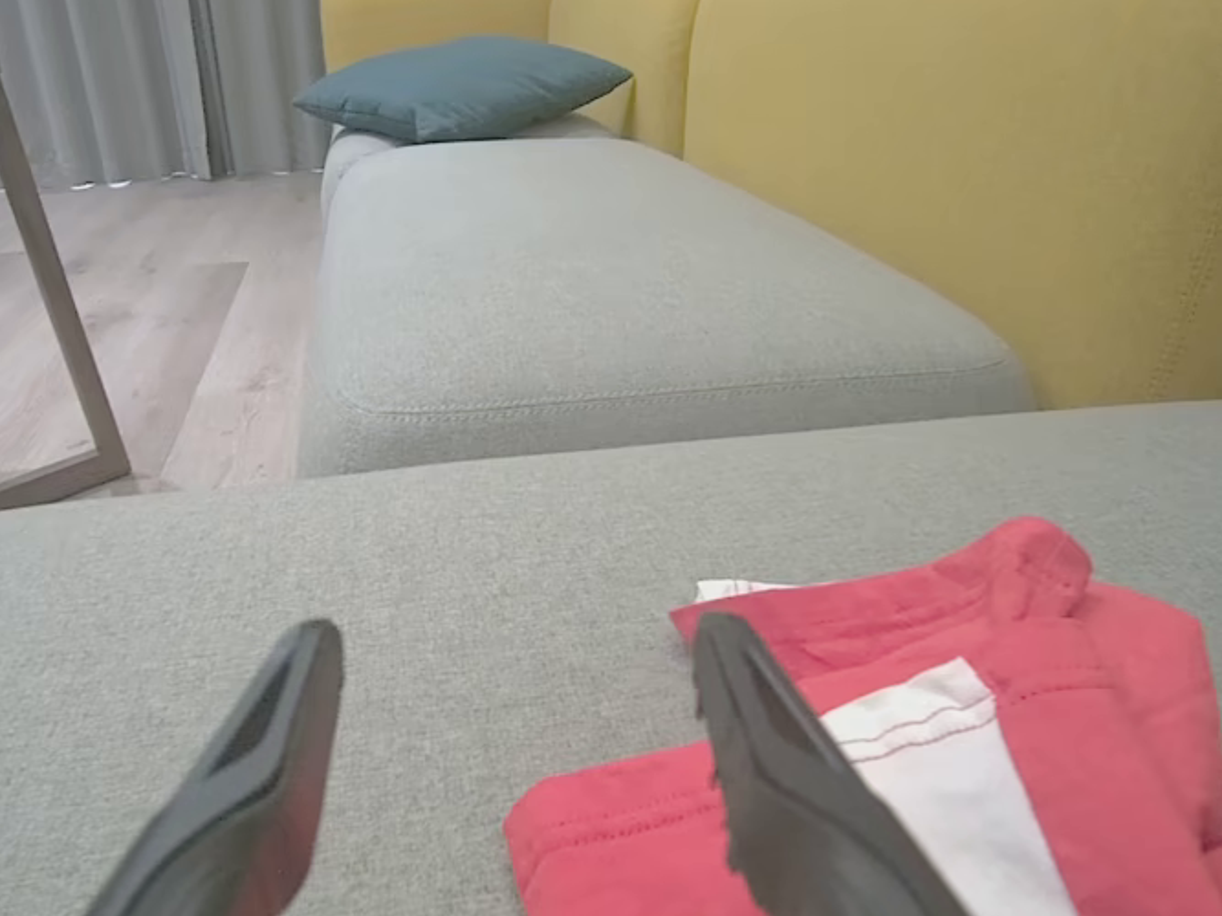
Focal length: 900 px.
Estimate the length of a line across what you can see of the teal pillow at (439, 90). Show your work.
Real size ≈ 63.7 cm
Edges: (297, 97), (624, 81)
Apparent size = √((624 - 297)² + (97 - 81)²) = 327 px
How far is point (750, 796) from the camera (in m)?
0.084
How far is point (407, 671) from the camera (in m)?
0.305
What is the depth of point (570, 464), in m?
0.459
